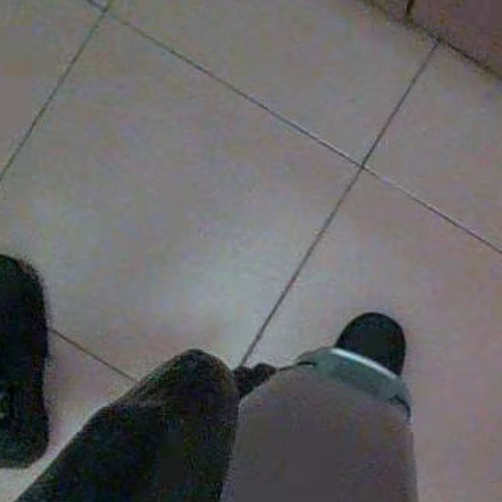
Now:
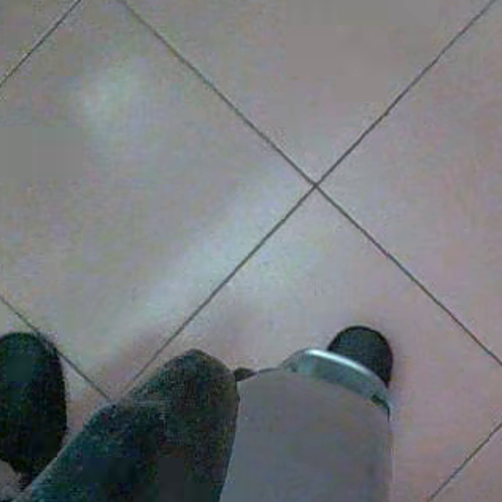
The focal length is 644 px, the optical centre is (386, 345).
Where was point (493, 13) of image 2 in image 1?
[341, 209]
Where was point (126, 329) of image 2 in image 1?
out of view
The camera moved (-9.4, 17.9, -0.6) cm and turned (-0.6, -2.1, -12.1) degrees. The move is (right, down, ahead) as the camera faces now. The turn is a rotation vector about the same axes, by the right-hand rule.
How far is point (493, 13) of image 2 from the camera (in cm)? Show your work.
In image 1: (341, 209)
Lens distortion: small
Without the rotation = (341, 209) rotated by (0.6, 2.1, 12.1) degrees = (395, 198)
Disparity in y = 198 - 13 = 185 px
Pixels from centre = 198 - 345 = -147 px
Depth = (focal length · move down - pixels from centre · move ahead) / disparity = (644 · 17.9 - (-147) · (-0.6)) / 185 = (11527.6 - 88.2) / 185 = 11439.4 / 185 = 61.8 cm
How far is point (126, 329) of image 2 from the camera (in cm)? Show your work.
In image 1: out of view, so can't triangulate
Depth ≈ 63.3 cm
